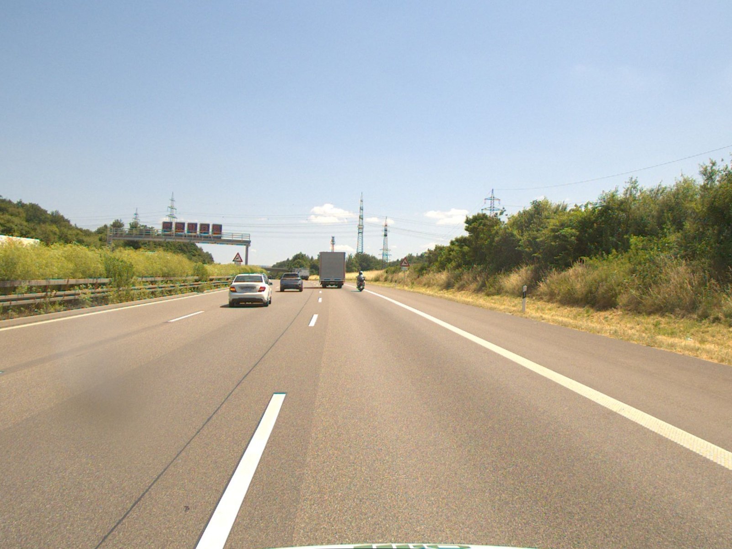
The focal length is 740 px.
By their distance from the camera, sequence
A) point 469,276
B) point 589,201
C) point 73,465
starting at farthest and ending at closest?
1. point 469,276
2. point 589,201
3. point 73,465

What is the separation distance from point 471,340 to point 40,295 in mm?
15352

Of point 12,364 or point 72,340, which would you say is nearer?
point 12,364

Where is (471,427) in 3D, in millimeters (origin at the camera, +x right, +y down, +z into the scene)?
(1059, 1461, 7416)

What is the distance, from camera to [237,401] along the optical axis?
8.89 metres

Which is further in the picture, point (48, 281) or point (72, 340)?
point (48, 281)

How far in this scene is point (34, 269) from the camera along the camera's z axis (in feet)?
78.8

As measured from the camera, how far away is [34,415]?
7973 millimetres

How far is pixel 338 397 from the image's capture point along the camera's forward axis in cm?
910

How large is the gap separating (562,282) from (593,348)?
18.9m

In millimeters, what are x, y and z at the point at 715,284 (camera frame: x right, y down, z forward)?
(9915, 271, 20856)

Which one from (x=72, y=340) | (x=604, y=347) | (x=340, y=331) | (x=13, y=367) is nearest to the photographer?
(x=13, y=367)

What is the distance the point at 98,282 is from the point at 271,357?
66.0 ft

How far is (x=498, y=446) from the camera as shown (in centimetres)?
667

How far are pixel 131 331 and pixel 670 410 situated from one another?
14561 millimetres

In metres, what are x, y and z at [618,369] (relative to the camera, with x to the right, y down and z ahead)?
(4.09, 1.47, 11.93)

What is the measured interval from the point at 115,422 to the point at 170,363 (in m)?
5.08

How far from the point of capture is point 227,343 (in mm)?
16179

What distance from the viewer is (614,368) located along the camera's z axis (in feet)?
39.9

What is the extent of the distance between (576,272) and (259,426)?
29531mm

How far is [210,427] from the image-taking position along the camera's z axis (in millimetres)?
7392

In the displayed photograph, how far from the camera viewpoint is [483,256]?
6193cm

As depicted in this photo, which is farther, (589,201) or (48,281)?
(589,201)
